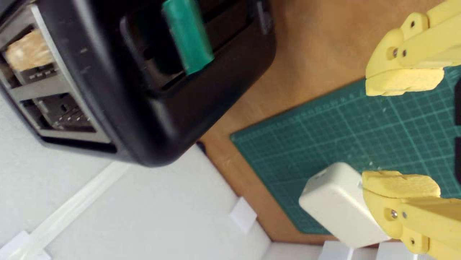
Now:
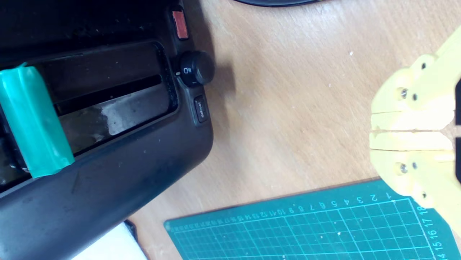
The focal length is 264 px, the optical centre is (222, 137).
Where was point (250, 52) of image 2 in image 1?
out of view
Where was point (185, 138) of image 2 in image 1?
[257, 47]
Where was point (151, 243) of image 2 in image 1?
[218, 154]
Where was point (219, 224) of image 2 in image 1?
[278, 127]
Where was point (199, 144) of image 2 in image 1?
[266, 53]
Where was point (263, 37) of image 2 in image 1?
out of view
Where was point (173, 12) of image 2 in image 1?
out of view
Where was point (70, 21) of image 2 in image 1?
out of view
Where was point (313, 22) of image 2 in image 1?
out of view
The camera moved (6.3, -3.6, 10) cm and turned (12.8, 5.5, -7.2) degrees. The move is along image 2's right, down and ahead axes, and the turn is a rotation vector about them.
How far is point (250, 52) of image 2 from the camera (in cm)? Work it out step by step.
In image 1: out of view, so can't triangulate
Depth ≈ 30.9 cm
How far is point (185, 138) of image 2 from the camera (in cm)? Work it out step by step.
In image 1: (257, 47)
Lens distortion: small
With the camera's turn undone = (257, 47) rotated by (-12.8, -5.5, 7.2) degrees = (237, 113)
Shift in x = 237 - 185 = 52 px
Pixels from centre = 237 - 222 = 15 px
Depth = (focal length × move right - pixels from centre × move ahead) / shift = (264 × 6.3 - 15 × 10) / 52 = (1663.2 - 150) / 52 = 1513.2 / 52 = 29.1 cm
